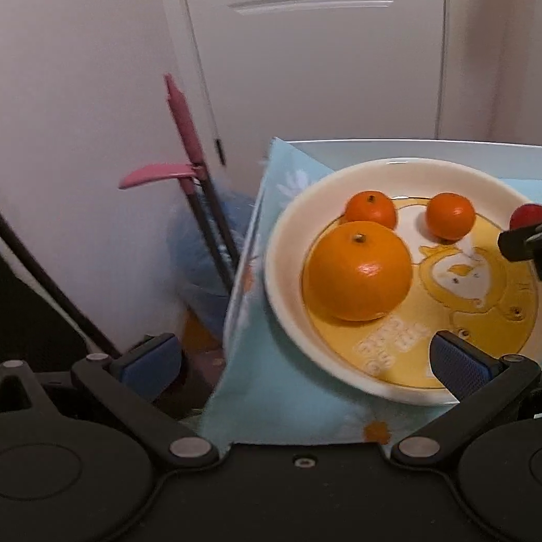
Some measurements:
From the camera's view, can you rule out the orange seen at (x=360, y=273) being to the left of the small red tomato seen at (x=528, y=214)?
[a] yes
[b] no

b

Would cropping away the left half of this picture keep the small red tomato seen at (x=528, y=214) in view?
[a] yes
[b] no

a

